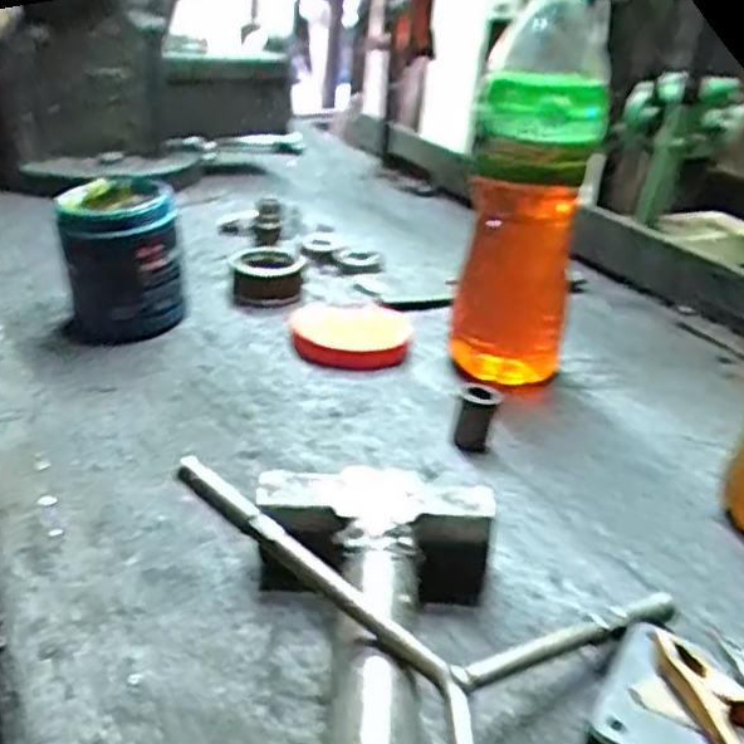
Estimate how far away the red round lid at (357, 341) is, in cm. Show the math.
Endpoints: (289, 334), (412, 340)
Actual span ≈ 9.1 cm
Span in pixels = √((412 − 289)² + (340 − 334)²) = 123 px
Focal length ≈ 810 px
Distance = focal length × actual span / span in pixels = 810 × 9.1 / 123 = 59.9 cm
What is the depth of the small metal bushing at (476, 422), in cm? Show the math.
Endpoints: (485, 386), (462, 452)
Actual span ≈ 4.2 cm
Span in pixels = √((485 − 462)² + (452 − 386)²) = 70 px
Distance = focal length × actual span / span in pixels = 810 × 4.2 / 70 = 48.6 cm
